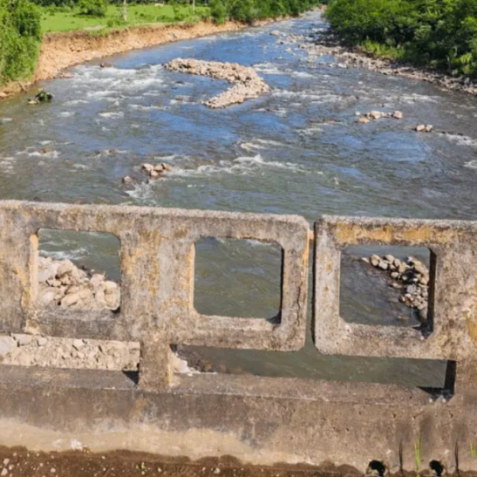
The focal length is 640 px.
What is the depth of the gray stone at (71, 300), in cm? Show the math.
Endpoints: (60, 302), (80, 297)
Real size ~ 34.5 cm
Size in the image = sqrt((80 - 60)**2 + (302 - 297)**2) = 21 px
Depth = focal length * real size / size in the image = 640 * 34.5 / 21 = 1051.4 cm
